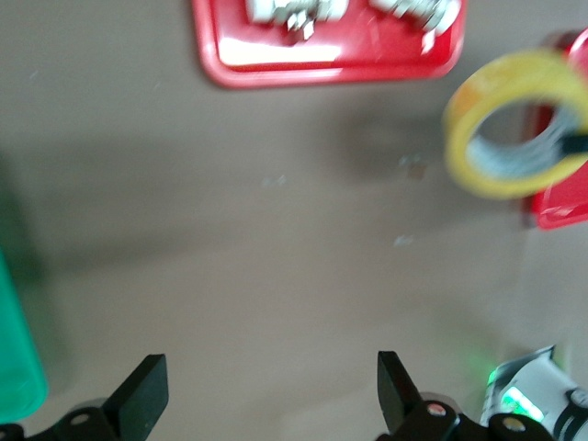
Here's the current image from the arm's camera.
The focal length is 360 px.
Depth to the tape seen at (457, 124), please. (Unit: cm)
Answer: The depth is 33.3cm.
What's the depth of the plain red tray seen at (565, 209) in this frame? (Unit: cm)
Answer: Around 68.6cm.
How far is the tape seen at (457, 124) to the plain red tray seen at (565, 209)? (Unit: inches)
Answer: Roughly 20.3in in a straight line.
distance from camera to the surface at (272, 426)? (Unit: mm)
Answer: About 617mm from the camera.
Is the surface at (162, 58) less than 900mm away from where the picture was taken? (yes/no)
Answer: yes
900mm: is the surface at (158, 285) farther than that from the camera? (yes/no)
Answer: no
